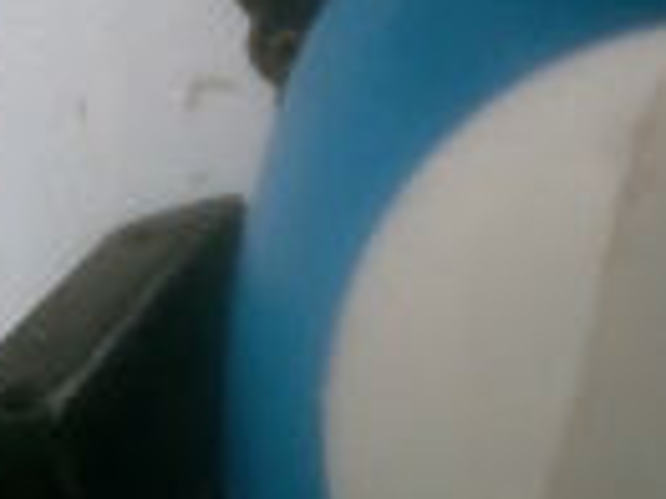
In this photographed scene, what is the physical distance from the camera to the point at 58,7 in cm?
30.8

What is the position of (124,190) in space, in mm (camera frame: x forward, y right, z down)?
(307, -54, -16)

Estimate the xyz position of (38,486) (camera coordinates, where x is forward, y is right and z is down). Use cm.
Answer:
(7.5, -1.9, 1.5)

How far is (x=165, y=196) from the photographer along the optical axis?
30.6cm

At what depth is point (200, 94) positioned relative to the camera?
30.4cm

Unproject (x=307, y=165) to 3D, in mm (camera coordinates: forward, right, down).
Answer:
(93, -2, -7)

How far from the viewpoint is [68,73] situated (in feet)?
1.012

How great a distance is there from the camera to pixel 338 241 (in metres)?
0.086

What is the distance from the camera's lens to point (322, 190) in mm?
90

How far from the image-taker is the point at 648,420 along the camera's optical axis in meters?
0.070

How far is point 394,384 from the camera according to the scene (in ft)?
0.251

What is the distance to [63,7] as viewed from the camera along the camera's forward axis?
0.308m
